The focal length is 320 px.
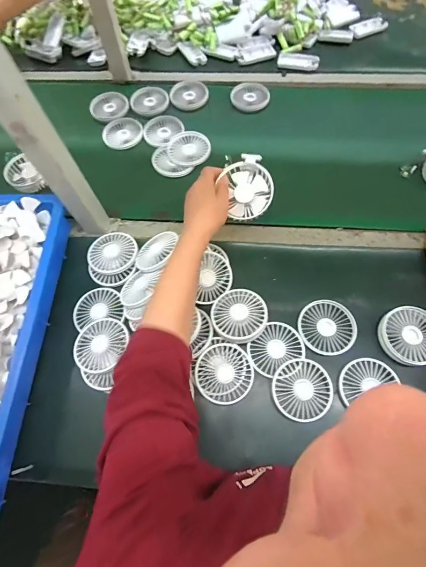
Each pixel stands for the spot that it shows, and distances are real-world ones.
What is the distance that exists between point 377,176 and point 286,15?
505mm

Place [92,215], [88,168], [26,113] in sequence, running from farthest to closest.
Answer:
[88,168] → [92,215] → [26,113]

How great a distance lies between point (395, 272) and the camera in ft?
1.77

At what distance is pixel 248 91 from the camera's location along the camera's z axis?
0.75 m

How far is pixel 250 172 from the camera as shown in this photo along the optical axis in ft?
1.67

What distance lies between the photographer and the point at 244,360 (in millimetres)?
495

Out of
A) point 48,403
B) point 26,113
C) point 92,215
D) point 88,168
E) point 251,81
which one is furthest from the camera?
point 251,81

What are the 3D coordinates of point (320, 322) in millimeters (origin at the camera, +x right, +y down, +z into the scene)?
(175, 64, 517)

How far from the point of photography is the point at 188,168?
2.149ft

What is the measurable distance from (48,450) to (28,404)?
0.08 meters

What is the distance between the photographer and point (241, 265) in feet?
1.85

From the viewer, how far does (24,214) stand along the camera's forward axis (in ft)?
1.79

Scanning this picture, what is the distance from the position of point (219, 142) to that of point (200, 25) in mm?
310

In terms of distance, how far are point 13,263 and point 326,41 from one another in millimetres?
881

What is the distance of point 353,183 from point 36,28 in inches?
35.21

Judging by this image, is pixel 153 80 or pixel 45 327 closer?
pixel 45 327

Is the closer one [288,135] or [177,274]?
[177,274]

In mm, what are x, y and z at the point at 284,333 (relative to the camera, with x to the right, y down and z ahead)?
(114, 80, 509)

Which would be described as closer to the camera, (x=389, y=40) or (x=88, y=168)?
(x=88, y=168)

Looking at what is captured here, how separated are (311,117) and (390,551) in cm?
82.0

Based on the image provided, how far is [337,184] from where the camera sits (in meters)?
0.67

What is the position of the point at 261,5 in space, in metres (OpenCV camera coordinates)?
(0.125, -0.719, 0.821)

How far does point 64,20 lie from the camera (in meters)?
0.80
